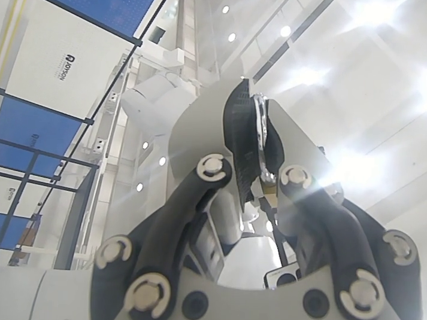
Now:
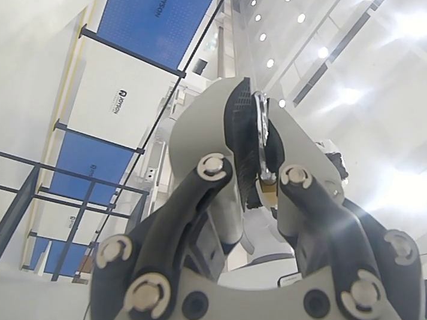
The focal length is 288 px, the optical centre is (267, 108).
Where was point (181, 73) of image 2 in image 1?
[137, 41]
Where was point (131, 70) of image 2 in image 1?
[81, 34]
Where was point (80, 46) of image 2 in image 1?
[22, 3]
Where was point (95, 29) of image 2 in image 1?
out of view
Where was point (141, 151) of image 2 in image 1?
[89, 121]
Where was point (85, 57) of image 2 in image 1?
[28, 15]
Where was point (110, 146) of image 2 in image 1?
[55, 114]
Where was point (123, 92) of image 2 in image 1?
[70, 57]
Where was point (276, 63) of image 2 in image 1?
[238, 37]
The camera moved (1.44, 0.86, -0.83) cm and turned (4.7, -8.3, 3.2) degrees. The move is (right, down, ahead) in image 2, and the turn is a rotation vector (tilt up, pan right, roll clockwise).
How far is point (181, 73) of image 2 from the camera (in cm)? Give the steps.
Same point in image 1: (137, 41)
Lens distortion: small
Without the rotation = (137, 41) rotated by (-4.7, 8.3, -3.2) degrees = (183, 74)
Parallax in x = 183 - 181 = 2 px, too small to triangulate
Estimated depth ≈ 345.1 cm
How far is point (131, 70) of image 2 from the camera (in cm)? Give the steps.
Same point in image 1: (81, 34)
Lens distortion: too large to triangulate
Estimated depth ≈ 341.9 cm
